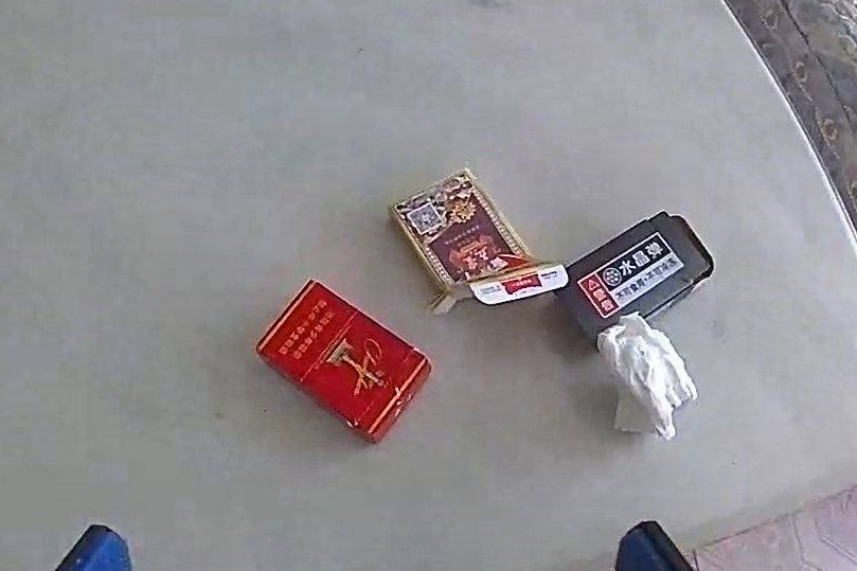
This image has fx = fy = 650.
Tap the red cigarette pack on its right side, camera view. Does the red cigarette pack end up farther or closer, relative to the crumpled white tissue?
Farther.
On a slide of this picture viewed from its printed side, which way from the crumpled white tissue is the red cigarette pack, right or left?
Left.
To reach the black box at (x=640, y=274) from the image centre, should the gripper move away from or towards the image's left edge?
Away from.
